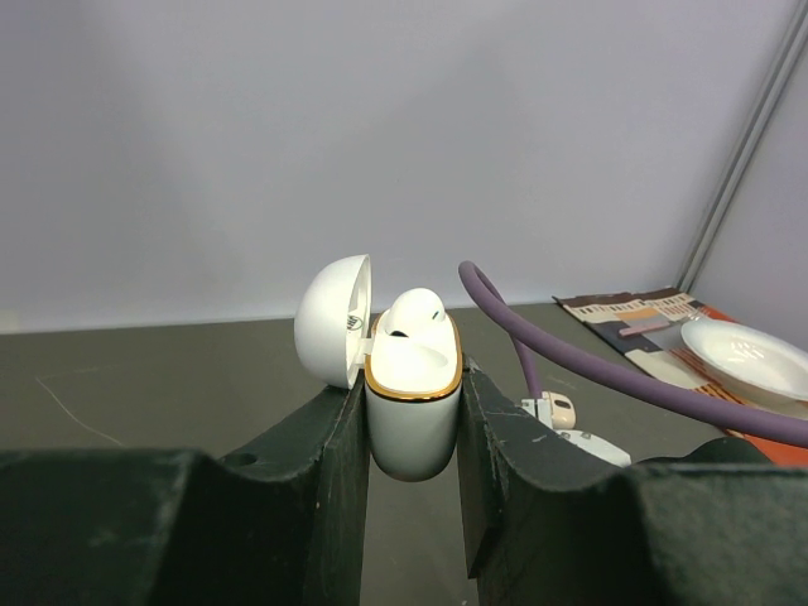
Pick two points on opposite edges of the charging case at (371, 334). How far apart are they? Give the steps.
Real size ≈ 5.2 cm
Edges: (323, 270), (453, 444)
Apparent size = sqrt((453 - 323)^2 + (444 - 270)^2) = 217 px
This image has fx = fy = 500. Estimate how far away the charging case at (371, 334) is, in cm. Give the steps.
Depth = focal length * real size / apparent size = 500 * 5.2 / 217 = 12.0 cm
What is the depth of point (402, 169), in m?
0.665
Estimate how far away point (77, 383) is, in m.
0.487
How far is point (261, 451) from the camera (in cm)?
7.9
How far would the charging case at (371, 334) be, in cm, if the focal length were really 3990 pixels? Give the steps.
Depth = focal length * real size / apparent size = 3990 * 5.2 / 217 = 95.6 cm
